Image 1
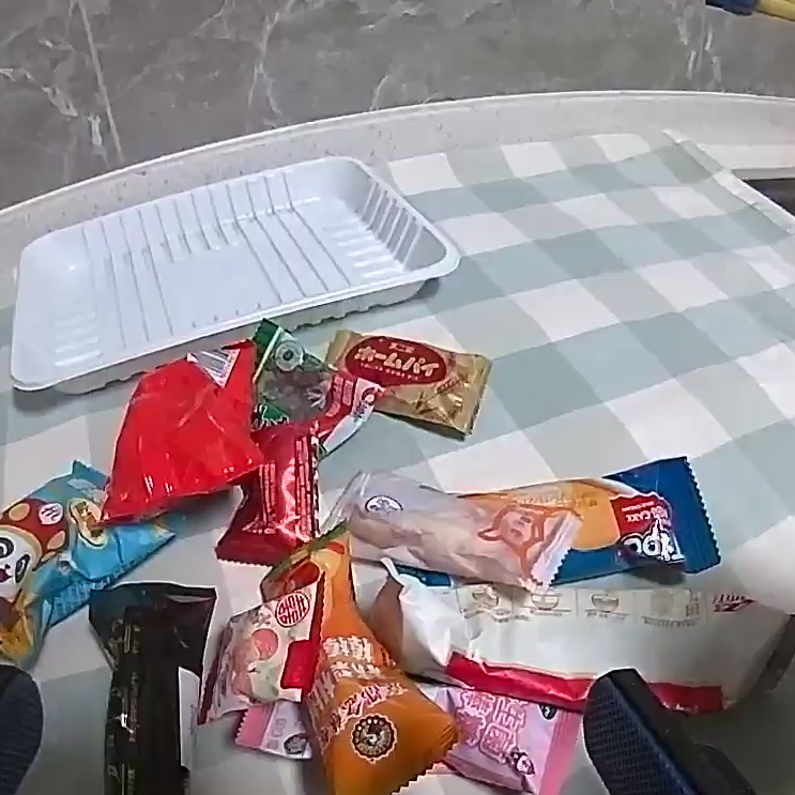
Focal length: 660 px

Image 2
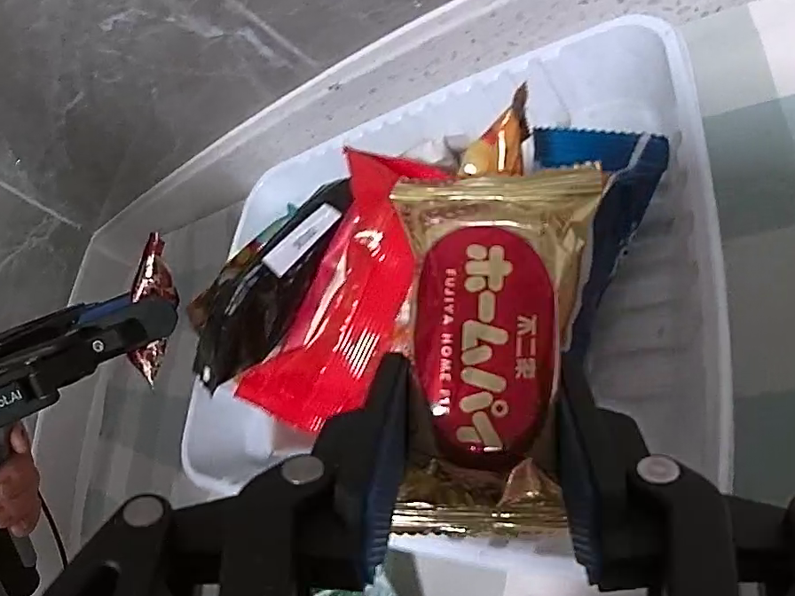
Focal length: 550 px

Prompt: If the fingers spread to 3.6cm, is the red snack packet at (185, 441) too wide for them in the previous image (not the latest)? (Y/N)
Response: Y

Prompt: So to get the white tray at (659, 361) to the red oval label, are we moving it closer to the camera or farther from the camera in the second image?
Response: closer

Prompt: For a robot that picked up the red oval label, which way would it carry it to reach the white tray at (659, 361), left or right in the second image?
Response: right

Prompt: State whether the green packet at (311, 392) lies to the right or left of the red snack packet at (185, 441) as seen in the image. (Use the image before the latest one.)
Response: right

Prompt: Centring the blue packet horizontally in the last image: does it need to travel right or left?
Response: left

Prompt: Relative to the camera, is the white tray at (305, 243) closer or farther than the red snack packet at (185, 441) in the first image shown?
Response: farther

